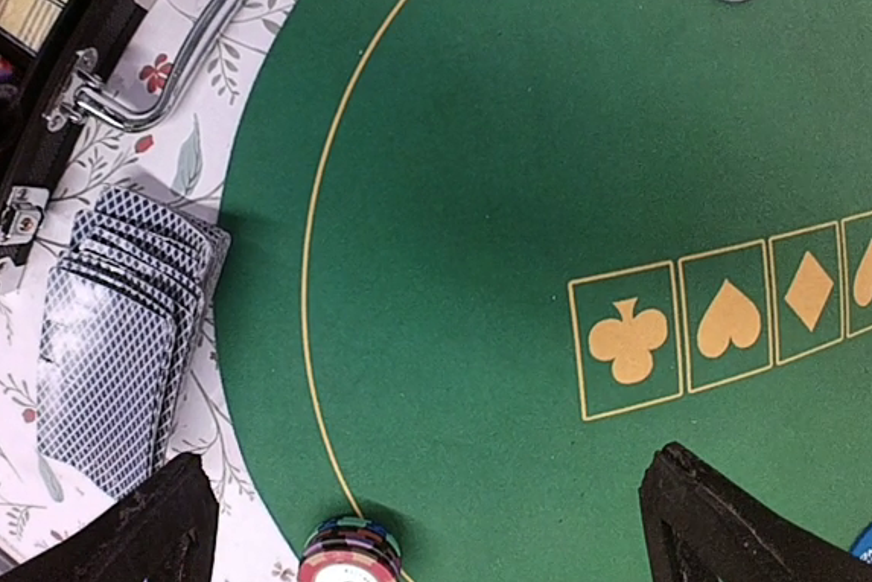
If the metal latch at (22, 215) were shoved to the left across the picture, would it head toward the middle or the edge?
The edge

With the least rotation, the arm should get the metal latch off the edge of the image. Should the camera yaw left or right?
Right

